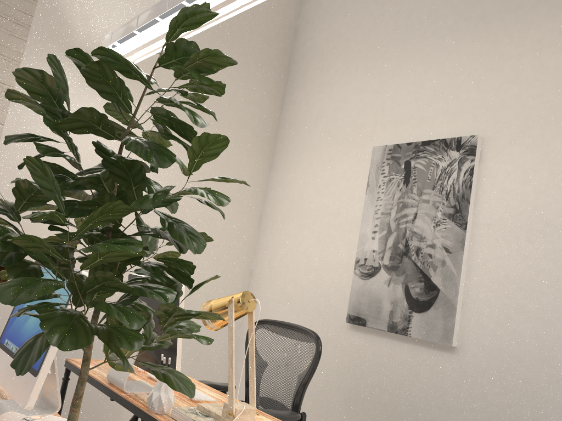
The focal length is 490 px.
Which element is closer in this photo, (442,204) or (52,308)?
(52,308)

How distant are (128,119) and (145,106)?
238cm

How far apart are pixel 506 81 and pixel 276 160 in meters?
1.89

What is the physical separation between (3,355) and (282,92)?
122 inches

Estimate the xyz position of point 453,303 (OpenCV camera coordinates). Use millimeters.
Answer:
(929, 465, 2628)

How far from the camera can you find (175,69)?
2.64 ft

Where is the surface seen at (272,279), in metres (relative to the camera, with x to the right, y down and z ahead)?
(-0.07, 0.48, 3.78)

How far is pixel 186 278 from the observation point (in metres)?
0.96

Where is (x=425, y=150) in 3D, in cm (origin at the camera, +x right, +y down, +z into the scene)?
(88, -41, 298)

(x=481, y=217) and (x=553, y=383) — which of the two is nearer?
(x=553, y=383)

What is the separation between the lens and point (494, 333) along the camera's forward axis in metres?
2.48

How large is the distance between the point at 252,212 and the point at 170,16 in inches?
74.3

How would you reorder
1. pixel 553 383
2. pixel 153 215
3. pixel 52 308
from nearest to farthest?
pixel 52 308 → pixel 553 383 → pixel 153 215

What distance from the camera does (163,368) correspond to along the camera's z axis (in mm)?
885

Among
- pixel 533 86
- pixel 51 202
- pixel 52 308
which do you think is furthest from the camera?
pixel 51 202

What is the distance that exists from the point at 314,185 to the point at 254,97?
92 cm

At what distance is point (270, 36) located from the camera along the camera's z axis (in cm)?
409

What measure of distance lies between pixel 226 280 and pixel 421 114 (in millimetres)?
1888

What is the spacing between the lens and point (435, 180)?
2879mm

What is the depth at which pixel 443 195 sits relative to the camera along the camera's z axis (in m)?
2.82

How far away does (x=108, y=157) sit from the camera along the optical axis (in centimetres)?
80

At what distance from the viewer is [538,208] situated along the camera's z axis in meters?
2.47

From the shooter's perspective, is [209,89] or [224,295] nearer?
[209,89]
